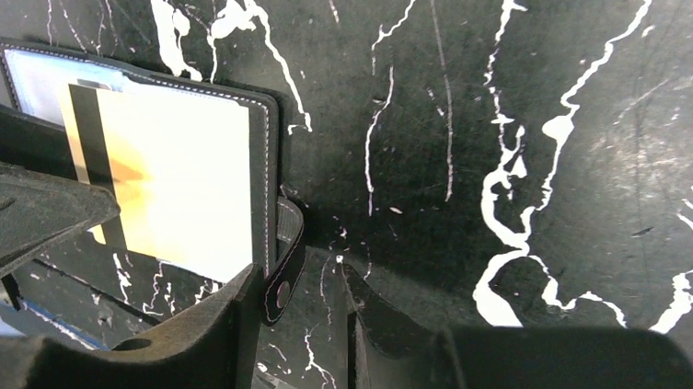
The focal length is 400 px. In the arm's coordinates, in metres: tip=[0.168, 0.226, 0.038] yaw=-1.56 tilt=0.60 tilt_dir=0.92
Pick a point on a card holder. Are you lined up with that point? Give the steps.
Card holder: at (41, 66)
Where the gripper would land if it went straight down: (326, 239)
Offset right in the image ≈ -0.140 m
Offset up in the image ≈ 0.063 m
Image right, in the arm's axes = (cos(yaw), sin(yaw)) = (cos(-1.56), sin(-1.56)) = (0.011, -1.000)
Image up, in the arm's axes = (-sin(yaw), cos(yaw)) = (1.000, 0.011)
Move = offset right * image right + offset up * image up = -0.140 * (0.011, -1.000) + 0.063 * (1.000, 0.011) = (0.061, 0.141) m
Target = tip + move = (0.168, 0.226) + (0.061, 0.141) = (0.229, 0.367) m
Length of the move = sqrt(0.061^2 + 0.141^2) = 0.154 m
Lined up (within 0.02 m)? 0.154 >= 0.02, so no
